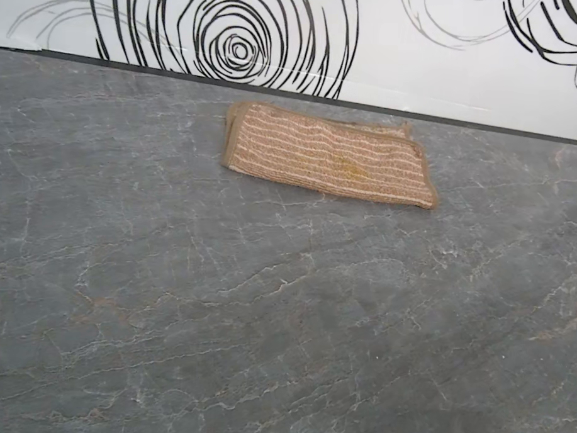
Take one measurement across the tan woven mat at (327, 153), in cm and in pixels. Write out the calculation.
Actual size ≈ 24.8 cm
Endpoints: (226, 137), (428, 169)
Apparent size = √((428 - 226)² + (169 - 137)²) = 205 px
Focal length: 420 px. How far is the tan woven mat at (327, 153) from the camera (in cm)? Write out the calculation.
Depth = focal length × actual size / apparent size = 420 × 24.8 / 205 = 50.8 cm
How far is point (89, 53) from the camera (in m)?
0.504
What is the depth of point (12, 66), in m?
0.435
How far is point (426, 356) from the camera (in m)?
0.394
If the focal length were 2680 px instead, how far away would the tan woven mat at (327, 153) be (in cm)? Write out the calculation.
Depth = focal length × actual size / apparent size = 2680 × 24.8 / 205 = 324.2 cm
